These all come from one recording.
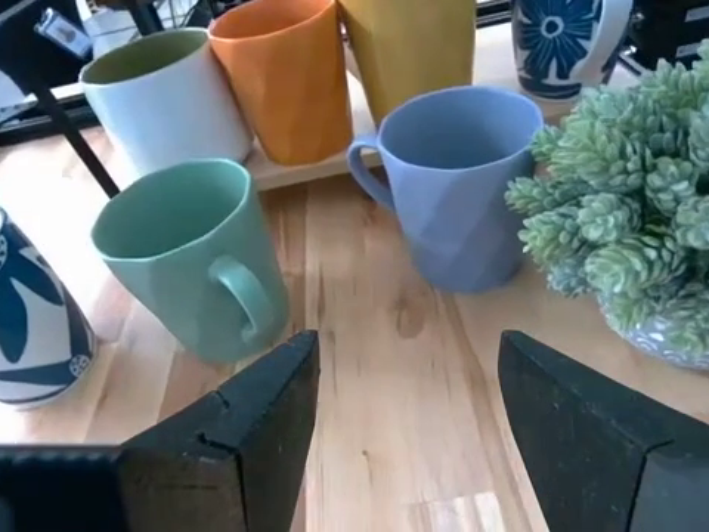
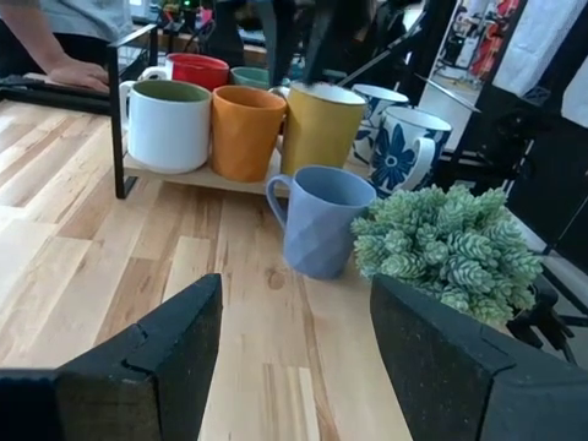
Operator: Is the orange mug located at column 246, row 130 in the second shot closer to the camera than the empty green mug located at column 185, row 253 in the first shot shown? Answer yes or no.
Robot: No
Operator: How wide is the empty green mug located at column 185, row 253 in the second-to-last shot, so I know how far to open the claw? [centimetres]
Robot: About 7.8 cm
